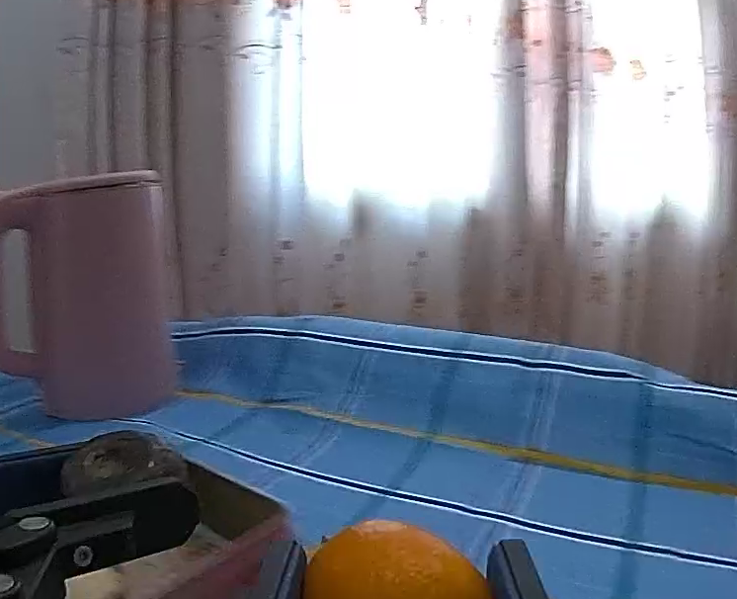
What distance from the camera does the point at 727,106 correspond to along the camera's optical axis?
1948mm

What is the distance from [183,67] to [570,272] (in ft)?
3.731

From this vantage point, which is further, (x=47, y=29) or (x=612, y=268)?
(x=612, y=268)

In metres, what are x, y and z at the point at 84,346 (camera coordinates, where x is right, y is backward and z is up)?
(-0.248, -0.489, -0.034)

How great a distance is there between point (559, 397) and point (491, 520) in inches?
5.03

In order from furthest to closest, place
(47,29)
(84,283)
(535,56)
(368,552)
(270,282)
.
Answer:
(535,56), (270,282), (47,29), (84,283), (368,552)

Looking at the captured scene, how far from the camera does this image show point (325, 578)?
10.5cm

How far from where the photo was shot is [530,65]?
141.5cm

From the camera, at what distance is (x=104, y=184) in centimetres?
47.4

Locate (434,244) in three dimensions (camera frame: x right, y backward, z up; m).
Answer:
(0.153, -1.423, 0.131)

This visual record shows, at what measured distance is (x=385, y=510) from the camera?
0.345m

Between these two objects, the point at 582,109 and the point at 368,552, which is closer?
the point at 368,552

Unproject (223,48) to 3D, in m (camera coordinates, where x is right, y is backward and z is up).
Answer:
(-0.282, -1.100, 0.500)

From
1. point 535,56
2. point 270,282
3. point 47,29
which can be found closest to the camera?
point 47,29

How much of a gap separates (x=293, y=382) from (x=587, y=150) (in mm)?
1375

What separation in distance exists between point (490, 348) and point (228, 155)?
81.6 centimetres

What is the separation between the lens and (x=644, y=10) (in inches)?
66.56

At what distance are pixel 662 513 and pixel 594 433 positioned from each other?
0.278 ft

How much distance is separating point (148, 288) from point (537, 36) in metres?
1.294

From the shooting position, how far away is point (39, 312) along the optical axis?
48.8 cm

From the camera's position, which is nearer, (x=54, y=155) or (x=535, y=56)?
(x=54, y=155)

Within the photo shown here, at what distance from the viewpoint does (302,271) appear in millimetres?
1254

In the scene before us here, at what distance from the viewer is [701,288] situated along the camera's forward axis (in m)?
1.981
